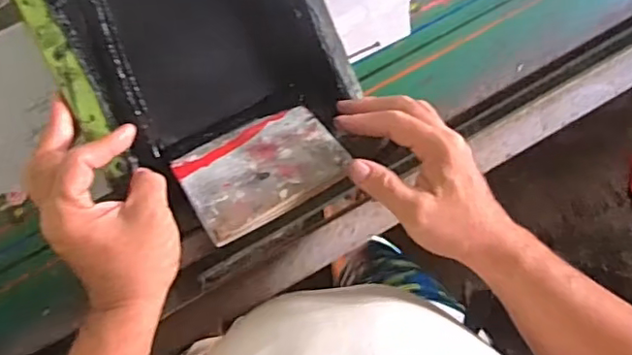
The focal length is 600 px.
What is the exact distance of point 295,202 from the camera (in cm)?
46.5

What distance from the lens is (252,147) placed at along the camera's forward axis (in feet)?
1.624

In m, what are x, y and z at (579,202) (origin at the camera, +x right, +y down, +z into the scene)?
(0.688, 0.065, 1.559)

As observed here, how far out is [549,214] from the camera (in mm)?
1550

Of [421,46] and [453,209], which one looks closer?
[453,209]

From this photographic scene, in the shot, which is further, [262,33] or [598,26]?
[598,26]

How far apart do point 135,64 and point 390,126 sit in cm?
22.4

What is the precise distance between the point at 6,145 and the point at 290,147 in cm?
24.9

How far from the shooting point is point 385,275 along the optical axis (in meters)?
0.794

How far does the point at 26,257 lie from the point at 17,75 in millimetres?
158

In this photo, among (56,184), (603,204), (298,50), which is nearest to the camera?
(56,184)

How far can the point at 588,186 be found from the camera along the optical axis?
155.7 cm

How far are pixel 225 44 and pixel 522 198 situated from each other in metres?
1.198

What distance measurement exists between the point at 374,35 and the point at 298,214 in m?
0.189

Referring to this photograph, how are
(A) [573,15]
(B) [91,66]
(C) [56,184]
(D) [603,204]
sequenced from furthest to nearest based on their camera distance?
(D) [603,204] → (A) [573,15] → (B) [91,66] → (C) [56,184]

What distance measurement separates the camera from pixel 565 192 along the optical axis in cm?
155.2

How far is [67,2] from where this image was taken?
1.591 ft

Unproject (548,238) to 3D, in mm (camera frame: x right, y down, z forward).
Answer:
(576, 150, 1480)

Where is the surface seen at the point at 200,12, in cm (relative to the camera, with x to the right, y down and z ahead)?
(-10.1, -14.4, 52.2)

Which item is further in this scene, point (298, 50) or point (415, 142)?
point (298, 50)

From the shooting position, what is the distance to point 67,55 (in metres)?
0.456

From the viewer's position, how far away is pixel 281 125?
51.1 cm

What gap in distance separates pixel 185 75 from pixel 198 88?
1.6 centimetres
